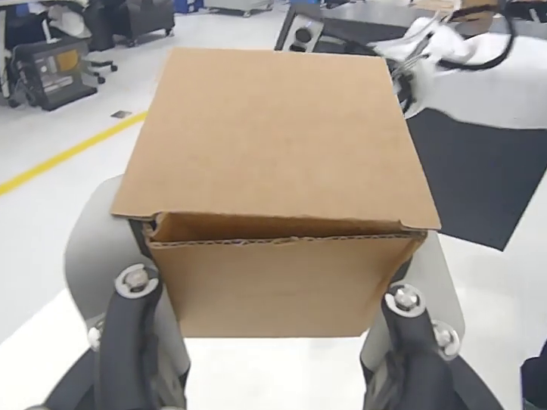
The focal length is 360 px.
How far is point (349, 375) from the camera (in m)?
0.42
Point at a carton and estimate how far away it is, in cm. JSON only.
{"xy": [268, 166], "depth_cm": 10.5}
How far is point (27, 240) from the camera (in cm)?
149.5
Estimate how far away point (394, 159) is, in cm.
10.9
